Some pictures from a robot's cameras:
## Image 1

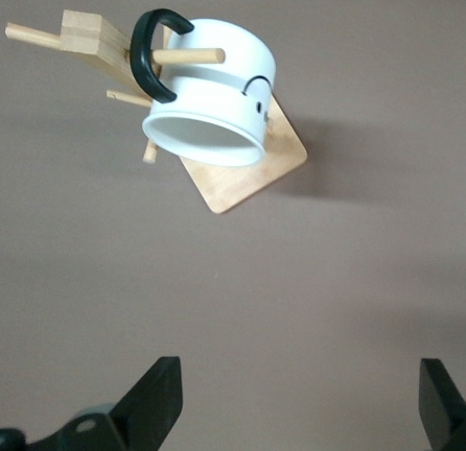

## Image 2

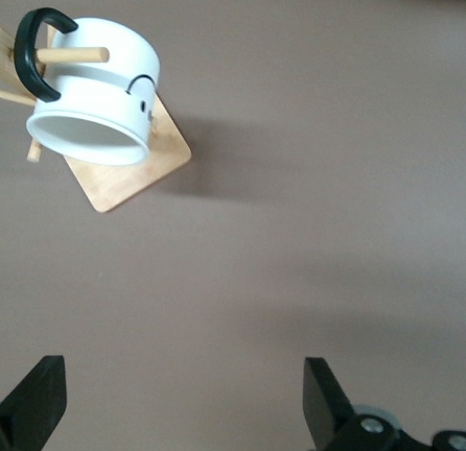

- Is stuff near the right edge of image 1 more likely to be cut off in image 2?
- No.
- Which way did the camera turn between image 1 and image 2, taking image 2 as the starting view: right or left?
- Left.
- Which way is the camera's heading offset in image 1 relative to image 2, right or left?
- Left.
